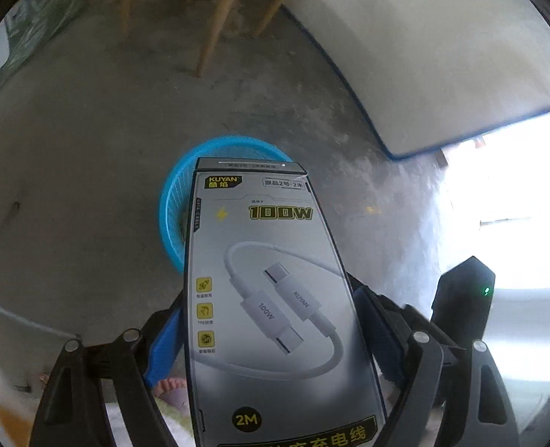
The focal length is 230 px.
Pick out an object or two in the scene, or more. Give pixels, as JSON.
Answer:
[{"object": "grey charging-cable box", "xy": [269, 297]}, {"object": "blue mesh basket", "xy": [176, 204]}]

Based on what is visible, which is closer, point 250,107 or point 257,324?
point 257,324

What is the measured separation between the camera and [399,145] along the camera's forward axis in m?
0.79

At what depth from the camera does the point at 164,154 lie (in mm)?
498

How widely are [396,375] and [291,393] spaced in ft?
0.14

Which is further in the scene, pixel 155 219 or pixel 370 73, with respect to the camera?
pixel 370 73

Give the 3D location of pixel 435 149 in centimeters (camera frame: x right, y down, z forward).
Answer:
(60.5, -28.2, 67.9)

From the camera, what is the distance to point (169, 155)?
0.50m

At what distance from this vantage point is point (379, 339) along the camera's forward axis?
0.275 ft

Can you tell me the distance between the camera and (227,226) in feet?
0.43

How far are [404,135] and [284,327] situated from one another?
909 mm

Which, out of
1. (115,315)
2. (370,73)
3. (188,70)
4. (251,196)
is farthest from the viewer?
(370,73)

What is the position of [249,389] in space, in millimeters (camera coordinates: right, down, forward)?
(-10, 67, 76)

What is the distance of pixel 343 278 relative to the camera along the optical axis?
0.12 m

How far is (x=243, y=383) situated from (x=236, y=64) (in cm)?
79.2

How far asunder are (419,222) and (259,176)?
1028mm

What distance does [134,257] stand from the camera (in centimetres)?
44.3

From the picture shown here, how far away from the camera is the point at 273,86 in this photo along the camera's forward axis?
2.149 feet
